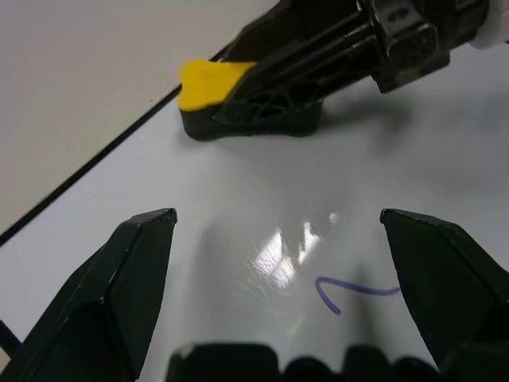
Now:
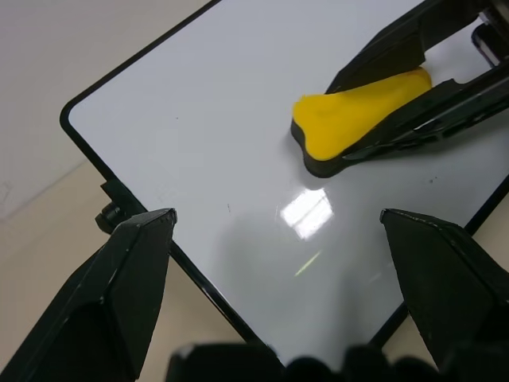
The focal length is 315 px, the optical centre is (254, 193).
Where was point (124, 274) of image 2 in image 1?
on the gripper
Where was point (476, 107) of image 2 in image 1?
moved
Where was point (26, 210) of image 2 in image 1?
out of view
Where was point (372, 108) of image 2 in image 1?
hidden
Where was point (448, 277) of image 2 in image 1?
on the gripper
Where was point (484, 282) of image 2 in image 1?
on the gripper
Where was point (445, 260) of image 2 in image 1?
on the gripper
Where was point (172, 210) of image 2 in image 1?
on the gripper
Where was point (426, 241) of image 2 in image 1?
on the gripper
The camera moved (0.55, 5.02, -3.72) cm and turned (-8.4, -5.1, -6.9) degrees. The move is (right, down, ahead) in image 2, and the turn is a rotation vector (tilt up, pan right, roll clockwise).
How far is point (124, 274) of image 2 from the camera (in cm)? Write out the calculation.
Match in image 1: it moves with the camera, so can't triangulate
Depth ≈ 6.5 cm
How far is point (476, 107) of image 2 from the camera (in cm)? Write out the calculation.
Match in image 1: it moved, so can't triangulate
Depth ≈ 11.3 cm
